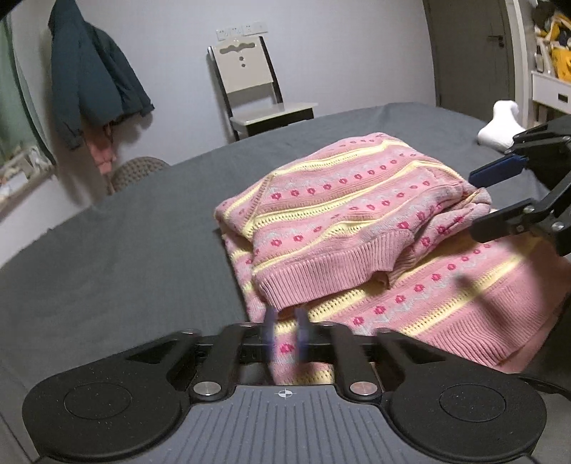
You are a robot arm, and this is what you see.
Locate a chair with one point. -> (250, 79)
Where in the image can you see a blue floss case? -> Not in the image
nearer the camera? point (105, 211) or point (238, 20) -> Point (105, 211)
